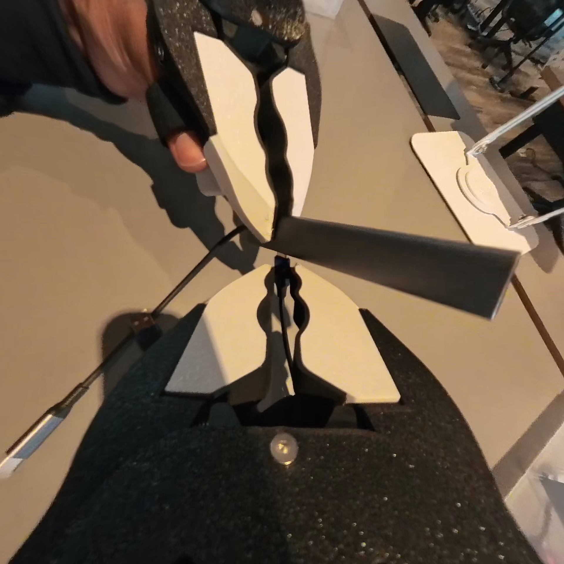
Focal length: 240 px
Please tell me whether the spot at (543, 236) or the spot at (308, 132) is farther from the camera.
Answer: the spot at (543, 236)
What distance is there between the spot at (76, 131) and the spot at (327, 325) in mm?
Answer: 252 millimeters
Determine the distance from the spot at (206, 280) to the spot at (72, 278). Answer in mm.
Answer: 85 millimeters
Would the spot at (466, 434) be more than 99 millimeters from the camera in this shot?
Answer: no
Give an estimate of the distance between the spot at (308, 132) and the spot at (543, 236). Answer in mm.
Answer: 486 millimeters
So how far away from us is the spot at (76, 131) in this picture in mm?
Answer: 192 millimeters
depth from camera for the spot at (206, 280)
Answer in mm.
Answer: 187 millimeters
